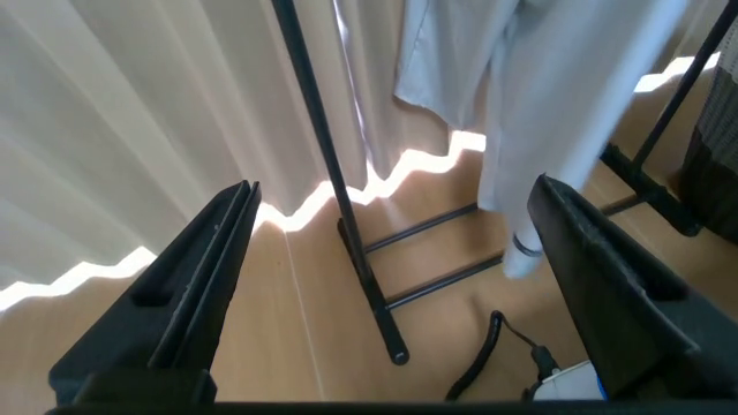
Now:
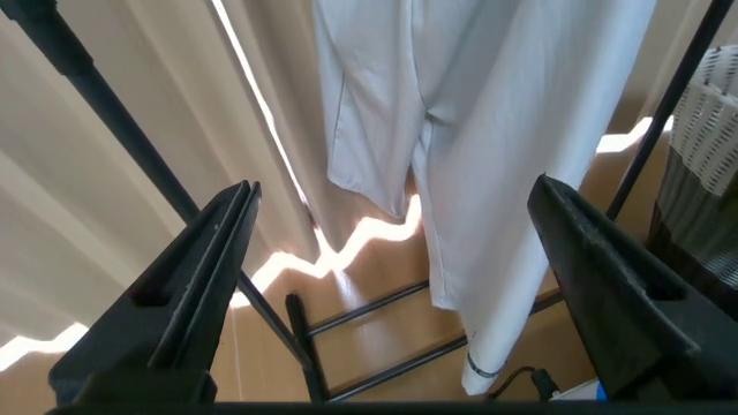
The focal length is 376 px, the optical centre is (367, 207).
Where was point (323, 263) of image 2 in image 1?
[371, 190]
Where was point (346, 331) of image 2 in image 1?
[397, 249]
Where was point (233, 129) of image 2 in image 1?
[311, 39]
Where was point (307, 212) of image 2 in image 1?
[361, 137]
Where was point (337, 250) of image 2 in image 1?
[384, 178]
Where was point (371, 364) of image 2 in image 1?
[423, 278]
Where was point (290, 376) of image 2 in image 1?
[347, 291]
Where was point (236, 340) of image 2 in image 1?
[291, 262]
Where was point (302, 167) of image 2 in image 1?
[368, 84]
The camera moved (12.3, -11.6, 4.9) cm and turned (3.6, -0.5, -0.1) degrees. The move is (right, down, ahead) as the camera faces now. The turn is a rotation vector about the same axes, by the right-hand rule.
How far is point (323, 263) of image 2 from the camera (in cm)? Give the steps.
Match in image 1: (371, 190)
Lens distortion: small
With the camera's turn undone = (371, 190) rotated by (-3.6, 0.5, 0.1) degrees = (374, 214)
Shift in x = 374 - 323 = 51 px
Pixels from centre = 374 - 367 = 7 px
Depth = (focal length · move right - pixels from centre · move ahead) / shift = (376 · 12.3 - 7 · 4.9) / 51 = (4624.8 - 34.3) / 51 = 4590.5 / 51 = 90.0 cm
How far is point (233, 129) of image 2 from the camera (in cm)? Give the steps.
Match in image 1: (311, 39)
Lens distortion: small
With the camera's turn undone = (311, 39) rotated by (-3.6, 0.5, 0.1) degrees = (316, 67)
Shift in x = 316 - 233 = 83 px
Pixels from centre = 316 - 367 = -51 px
Depth = (focal length · move right - pixels from centre · move ahead) / shift = (376 · 12.3 - (-51) · 4.9) / 83 = (4624.8 - (-249.9)) / 83 = 4874.7 / 83 = 58.7 cm
